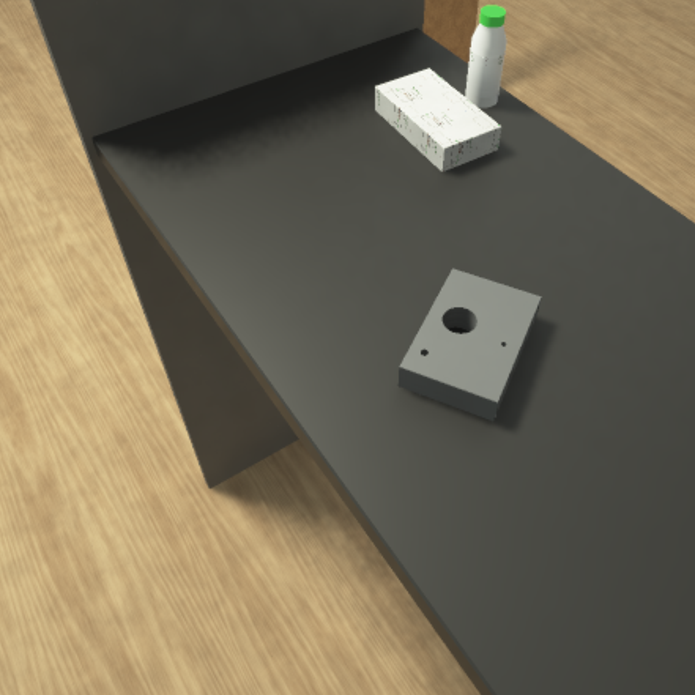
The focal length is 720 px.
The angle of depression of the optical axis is 51 deg.
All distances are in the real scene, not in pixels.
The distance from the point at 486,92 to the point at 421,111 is 11 cm.
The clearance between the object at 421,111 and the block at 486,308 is 19 cm.
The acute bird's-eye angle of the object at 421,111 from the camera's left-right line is 59 deg.
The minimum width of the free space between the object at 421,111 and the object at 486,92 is 3 cm.
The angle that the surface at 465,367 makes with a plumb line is 90 deg.
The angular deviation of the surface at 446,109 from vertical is 90 deg.
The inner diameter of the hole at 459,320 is 3 cm.
